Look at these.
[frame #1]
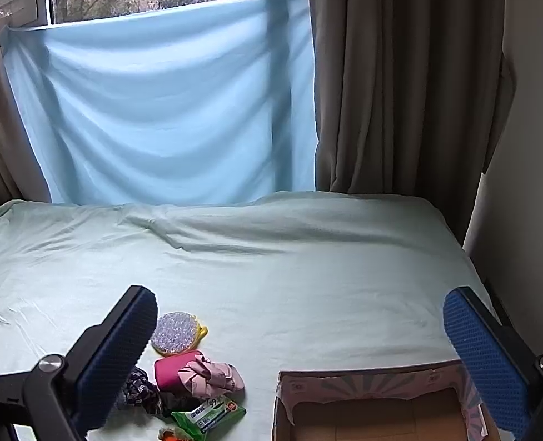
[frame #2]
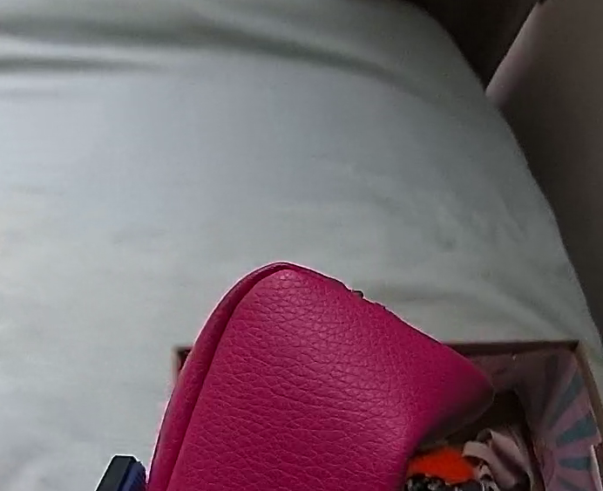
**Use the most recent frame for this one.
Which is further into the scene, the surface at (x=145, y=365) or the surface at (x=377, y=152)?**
The surface at (x=377, y=152)

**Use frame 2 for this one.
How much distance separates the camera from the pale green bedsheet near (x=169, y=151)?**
50.3 cm

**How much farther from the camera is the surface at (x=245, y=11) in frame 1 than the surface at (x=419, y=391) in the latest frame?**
80.3 cm

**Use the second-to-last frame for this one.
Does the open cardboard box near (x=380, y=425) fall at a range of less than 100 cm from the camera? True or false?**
True

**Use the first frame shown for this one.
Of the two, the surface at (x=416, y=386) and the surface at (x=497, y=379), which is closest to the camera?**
The surface at (x=497, y=379)

